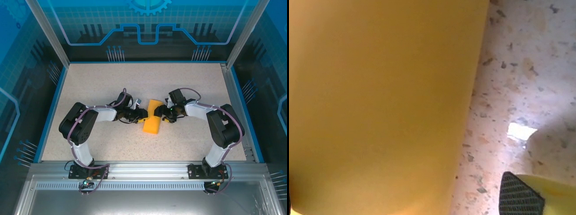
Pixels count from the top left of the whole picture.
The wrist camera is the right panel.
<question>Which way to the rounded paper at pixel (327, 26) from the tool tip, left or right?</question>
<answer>Pretty sure it's left.</answer>
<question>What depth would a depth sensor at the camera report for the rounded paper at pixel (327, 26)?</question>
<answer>Close to 2.7 in.</answer>
